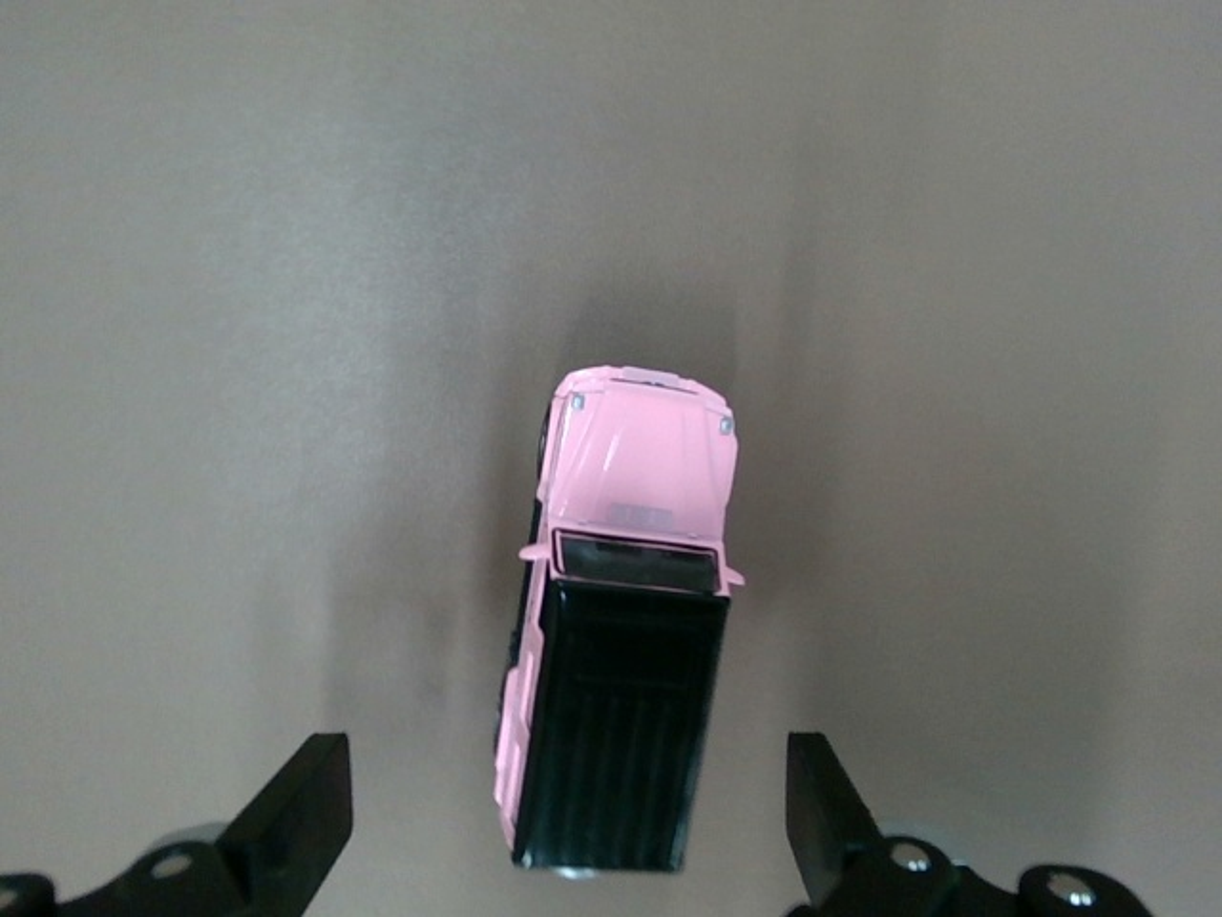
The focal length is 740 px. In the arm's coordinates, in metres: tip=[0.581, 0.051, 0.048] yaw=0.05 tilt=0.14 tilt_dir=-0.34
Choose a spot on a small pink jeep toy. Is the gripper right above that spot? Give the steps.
Small pink jeep toy: pixel (621, 648)
Where the gripper would land: (568, 734)
Gap right in the picture ~ 0.013 m
Gap up in the picture ~ 0.019 m
Picture right, in the arm's axes = (cos(yaw), sin(yaw)) = (cos(0.05), sin(0.05)) = (0.999, 0.050)
Picture up, in the arm's axes = (-sin(yaw), cos(yaw)) = (-0.050, 0.999)
Move = gap right * picture right + gap up * picture up = 0.013 * (0.999, 0.050) + 0.019 * (-0.050, 0.999) = (0.012, 0.020) m
Target = tip + move = (0.581, 0.051) + (0.012, 0.020) = (0.593, 0.071) m
Length of the move = sqrt(0.012**2 + 0.020**2) = 0.023 m
Lined up (within 0.02 m)? 0.023 >= 0.02, so no
